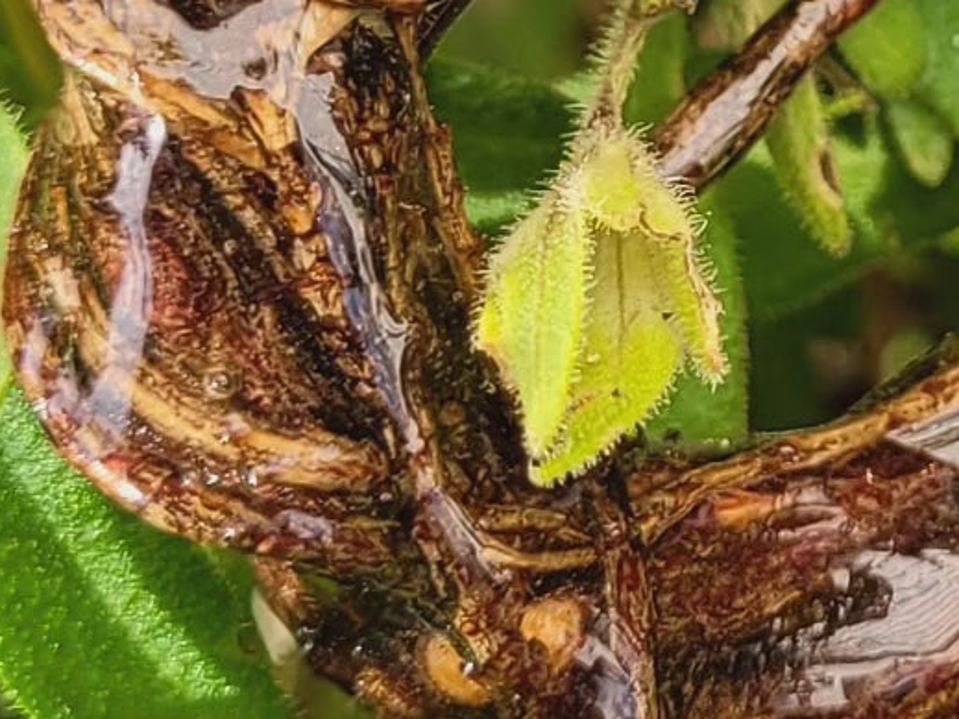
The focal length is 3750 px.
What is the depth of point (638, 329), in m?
0.107
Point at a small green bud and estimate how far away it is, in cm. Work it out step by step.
Pixel: (597, 302)
Edges: (564, 481), (631, 132)
Span in the image = sqrt((631 - 564)^2 + (481 - 132)^2) = 355 px
Actual span: about 1.0 cm
Depth = focal length * actual span / span in the image = 3750 * 1.0 / 355 = 10.6 cm
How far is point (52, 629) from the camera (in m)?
0.118
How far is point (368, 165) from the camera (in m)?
0.109
